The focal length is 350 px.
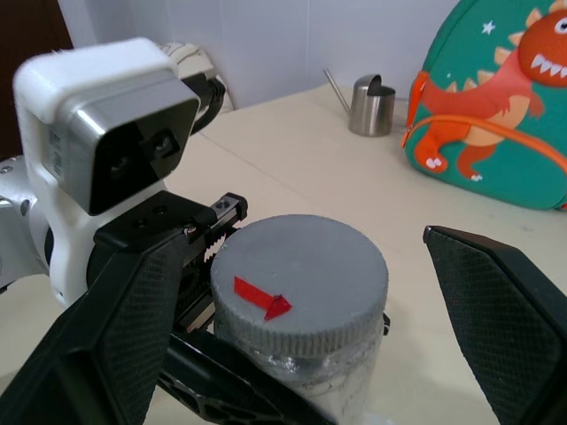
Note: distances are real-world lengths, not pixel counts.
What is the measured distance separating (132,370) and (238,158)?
0.493 meters

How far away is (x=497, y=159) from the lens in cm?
41.1

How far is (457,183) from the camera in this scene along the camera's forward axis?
1.475 feet

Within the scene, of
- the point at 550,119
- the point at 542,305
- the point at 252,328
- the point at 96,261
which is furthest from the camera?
the point at 550,119

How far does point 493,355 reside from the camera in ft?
0.235

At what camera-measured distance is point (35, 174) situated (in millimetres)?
107

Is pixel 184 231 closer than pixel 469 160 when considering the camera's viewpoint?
Yes

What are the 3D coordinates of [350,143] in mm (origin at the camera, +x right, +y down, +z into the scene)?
(118, -116, 579)

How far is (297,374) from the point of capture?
0.312 ft

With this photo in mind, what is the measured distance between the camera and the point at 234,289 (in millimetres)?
96

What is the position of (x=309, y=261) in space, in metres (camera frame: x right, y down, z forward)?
(0.009, 0.014, 0.106)

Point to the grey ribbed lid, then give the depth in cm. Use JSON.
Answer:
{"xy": [301, 271], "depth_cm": 10.2}

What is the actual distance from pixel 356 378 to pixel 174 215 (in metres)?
0.080

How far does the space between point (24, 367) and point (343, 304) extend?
2.76 inches

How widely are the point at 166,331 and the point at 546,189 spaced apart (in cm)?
45.6

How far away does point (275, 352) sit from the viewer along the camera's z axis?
0.300 feet

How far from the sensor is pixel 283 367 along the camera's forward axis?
0.310ft

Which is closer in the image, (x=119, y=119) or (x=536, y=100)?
(x=119, y=119)
